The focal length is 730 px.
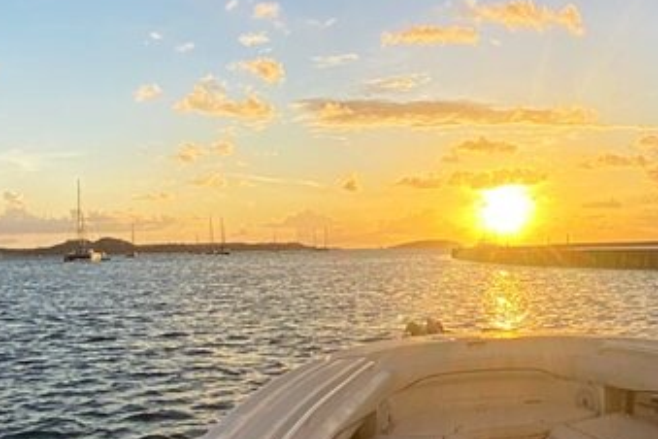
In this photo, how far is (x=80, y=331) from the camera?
2641 cm

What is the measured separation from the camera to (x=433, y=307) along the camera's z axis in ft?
115

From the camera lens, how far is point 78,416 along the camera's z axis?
12561 millimetres

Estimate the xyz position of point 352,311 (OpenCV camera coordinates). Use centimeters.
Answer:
(106, 404, 3178)

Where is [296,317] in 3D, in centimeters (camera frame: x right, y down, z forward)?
(-123, 391, 2915)

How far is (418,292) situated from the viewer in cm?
4922

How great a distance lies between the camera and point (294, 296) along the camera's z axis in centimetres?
4316

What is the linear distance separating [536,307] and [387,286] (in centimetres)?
2175

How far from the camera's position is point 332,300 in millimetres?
39660

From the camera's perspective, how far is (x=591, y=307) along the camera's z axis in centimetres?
3491

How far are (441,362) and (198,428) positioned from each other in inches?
290

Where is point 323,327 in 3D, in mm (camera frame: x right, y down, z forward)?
(-152, 3712, 25113)

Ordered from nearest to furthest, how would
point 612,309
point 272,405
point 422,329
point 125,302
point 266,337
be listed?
point 272,405 → point 422,329 → point 266,337 → point 612,309 → point 125,302

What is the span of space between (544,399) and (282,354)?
47.6 feet

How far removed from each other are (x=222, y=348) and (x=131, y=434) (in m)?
8.95

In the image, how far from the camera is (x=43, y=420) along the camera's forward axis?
12.5 m

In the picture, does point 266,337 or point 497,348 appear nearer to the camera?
point 497,348

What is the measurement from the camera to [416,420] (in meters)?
4.64

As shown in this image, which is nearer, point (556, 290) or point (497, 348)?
point (497, 348)

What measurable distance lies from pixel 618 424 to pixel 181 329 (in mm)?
22902

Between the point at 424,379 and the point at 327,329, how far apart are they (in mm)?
19830

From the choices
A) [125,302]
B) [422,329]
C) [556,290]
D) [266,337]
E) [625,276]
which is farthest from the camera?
[625,276]

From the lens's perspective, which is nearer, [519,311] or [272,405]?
[272,405]
